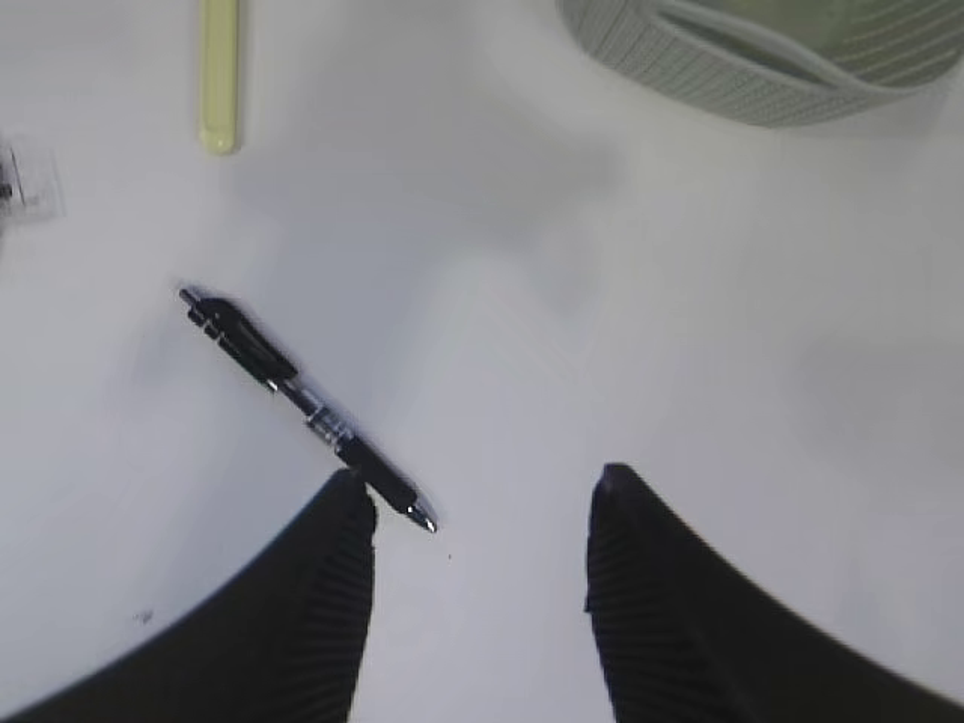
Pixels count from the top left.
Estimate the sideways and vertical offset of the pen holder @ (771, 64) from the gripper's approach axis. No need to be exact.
right by 0.11 m; up by 0.05 m
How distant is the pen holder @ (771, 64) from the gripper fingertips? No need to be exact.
0.22 m
